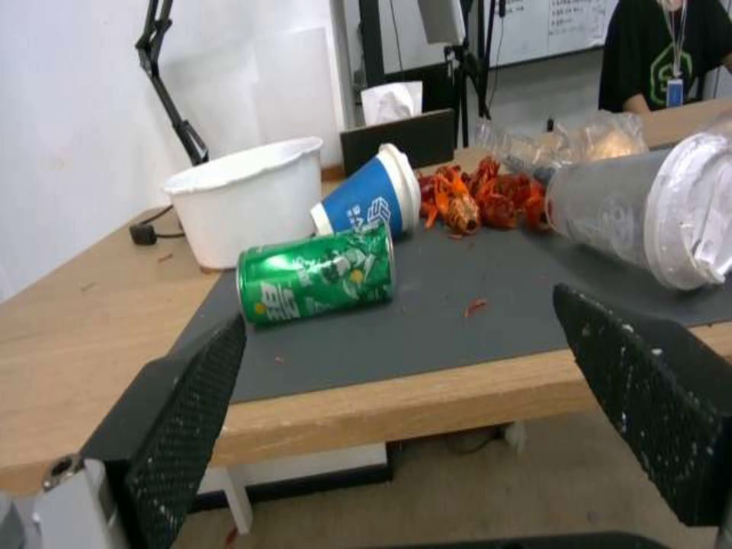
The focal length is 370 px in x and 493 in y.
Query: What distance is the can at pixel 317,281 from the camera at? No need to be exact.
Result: 33 centimeters.
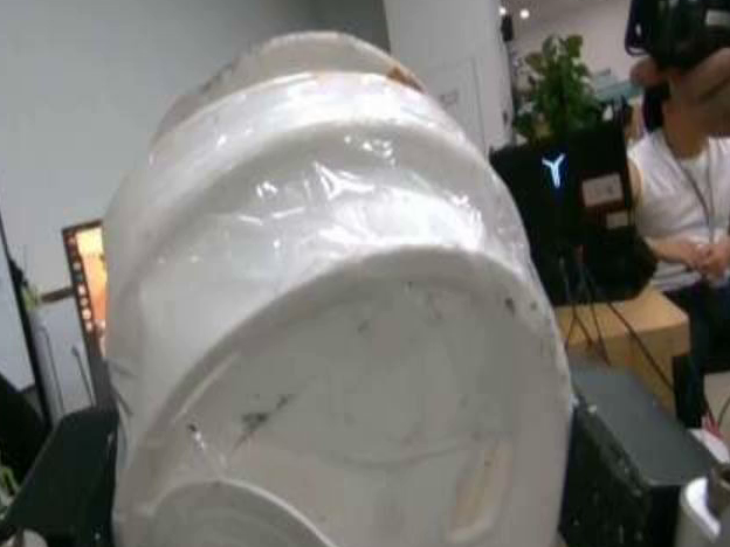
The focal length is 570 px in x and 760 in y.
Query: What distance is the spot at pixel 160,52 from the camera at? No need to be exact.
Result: 361 centimeters.
